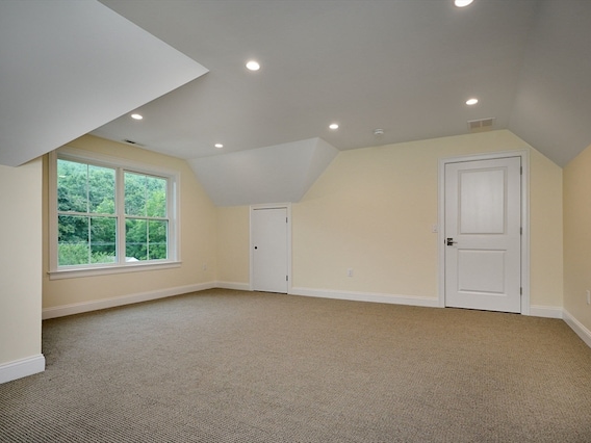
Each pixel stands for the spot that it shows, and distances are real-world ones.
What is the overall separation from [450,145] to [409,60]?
7.69ft

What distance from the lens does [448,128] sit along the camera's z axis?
13.5ft

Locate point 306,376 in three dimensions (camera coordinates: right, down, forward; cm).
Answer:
(8, 112, 238)

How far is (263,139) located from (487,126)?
290 cm

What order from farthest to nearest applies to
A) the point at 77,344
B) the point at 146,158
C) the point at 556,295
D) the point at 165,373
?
the point at 146,158, the point at 556,295, the point at 77,344, the point at 165,373

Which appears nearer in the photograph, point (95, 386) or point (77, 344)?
point (95, 386)

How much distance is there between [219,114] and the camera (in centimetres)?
375

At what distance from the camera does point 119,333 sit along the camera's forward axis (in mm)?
3556

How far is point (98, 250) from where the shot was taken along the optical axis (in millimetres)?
4858

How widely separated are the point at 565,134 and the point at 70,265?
5934 millimetres

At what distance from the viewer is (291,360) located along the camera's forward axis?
2.70 m

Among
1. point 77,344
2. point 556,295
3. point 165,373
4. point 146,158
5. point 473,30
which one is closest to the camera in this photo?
point 473,30

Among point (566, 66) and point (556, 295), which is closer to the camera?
point (566, 66)

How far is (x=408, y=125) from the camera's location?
4.02 meters

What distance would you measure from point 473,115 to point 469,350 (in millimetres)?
2521

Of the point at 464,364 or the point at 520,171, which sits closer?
the point at 464,364

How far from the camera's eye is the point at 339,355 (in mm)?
2785

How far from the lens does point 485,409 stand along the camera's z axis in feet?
6.17

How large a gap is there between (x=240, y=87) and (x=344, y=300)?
3.48 metres

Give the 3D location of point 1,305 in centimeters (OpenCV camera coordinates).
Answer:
(-208, 60, 245)

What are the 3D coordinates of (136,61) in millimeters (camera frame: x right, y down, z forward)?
(-1064, -1077, 2280)

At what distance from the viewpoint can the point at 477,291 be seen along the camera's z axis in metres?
4.31

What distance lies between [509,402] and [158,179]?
5542 millimetres
